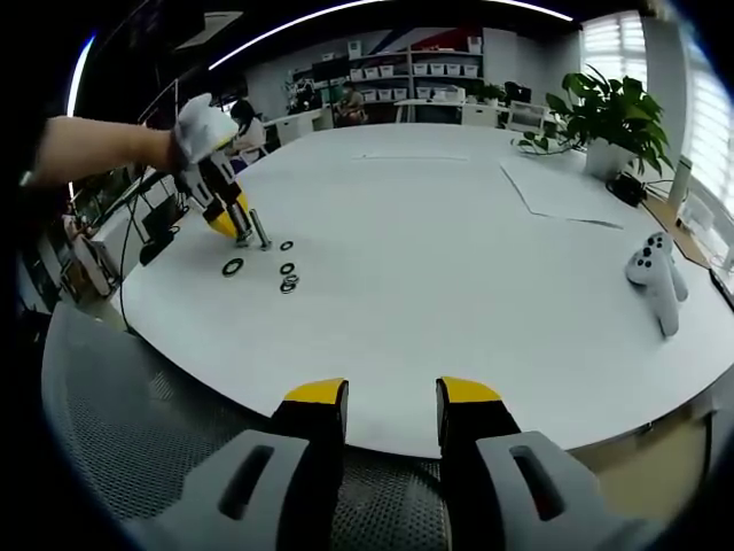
**Question:** nearer the camera? the spot at <342, 220> or the white round counter at <459, 287>
Reply in plain English.
**Answer:** The white round counter at <459, 287>, it seems.

**Question:** Need the camera-distance difference: the spot at <232, 94> minus the spot at <560, 254>. Reply in plain English.
**Answer:** Something like 133.5 inches.

**Question:** Report the depth difference of the spot at <278, 175> with respect to the spot at <320, 281>. Reply in plain English.
**Answer:** 12.6 inches, approximately.

**Question:** Along the viewing direction, how far away is the spot at <460, 114>? Reply in plain English.
**Answer:** 95.7 inches from the camera.

